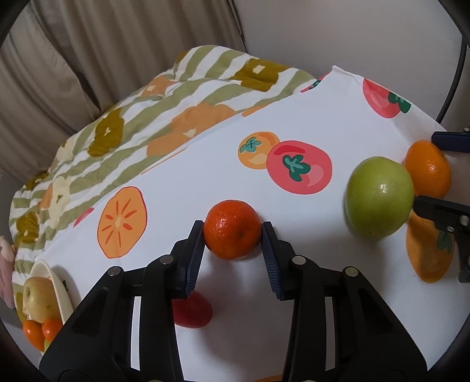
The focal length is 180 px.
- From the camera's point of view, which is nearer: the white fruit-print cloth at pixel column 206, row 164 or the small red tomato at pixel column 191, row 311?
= small red tomato
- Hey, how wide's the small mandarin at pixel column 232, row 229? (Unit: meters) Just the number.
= 0.036
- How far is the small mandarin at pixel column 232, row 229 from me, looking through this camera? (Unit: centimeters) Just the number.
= 10.1
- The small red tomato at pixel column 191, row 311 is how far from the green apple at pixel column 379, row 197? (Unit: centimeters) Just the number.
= 13.3
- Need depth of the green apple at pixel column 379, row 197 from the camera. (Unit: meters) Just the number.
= 0.079
